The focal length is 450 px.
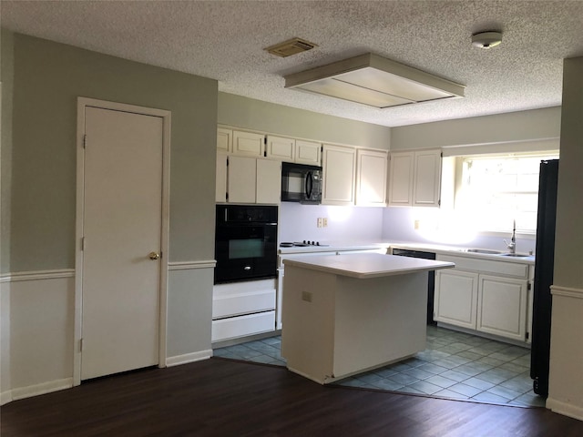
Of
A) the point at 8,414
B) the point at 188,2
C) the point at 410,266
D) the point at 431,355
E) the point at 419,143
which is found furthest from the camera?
the point at 419,143

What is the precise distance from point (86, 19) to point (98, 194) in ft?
3.91

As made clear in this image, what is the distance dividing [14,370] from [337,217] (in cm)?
391

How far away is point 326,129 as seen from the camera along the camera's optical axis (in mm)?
5188

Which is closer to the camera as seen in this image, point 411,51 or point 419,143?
point 411,51

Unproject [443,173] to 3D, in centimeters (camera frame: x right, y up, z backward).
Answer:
(182, 54, -544)

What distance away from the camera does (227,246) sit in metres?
4.19

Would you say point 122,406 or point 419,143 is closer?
point 122,406

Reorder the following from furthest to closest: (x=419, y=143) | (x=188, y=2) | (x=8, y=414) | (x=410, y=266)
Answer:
(x=419, y=143), (x=410, y=266), (x=8, y=414), (x=188, y=2)

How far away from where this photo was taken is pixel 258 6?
234 cm

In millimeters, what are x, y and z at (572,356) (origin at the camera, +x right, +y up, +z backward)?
(1868, -917, -3010)

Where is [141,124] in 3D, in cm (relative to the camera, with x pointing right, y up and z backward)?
(-114, 72, -346)

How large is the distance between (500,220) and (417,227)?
3.53 ft

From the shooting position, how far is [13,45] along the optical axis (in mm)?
2885

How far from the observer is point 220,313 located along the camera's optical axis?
4164 mm

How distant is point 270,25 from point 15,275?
226 centimetres

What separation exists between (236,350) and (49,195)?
210 centimetres

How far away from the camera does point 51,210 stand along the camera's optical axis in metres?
3.08

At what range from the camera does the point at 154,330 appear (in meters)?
3.61

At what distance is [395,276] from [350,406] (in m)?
1.18

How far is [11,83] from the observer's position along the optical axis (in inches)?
114

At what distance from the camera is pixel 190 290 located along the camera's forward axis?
380cm

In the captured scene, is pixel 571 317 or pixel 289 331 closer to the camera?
pixel 571 317
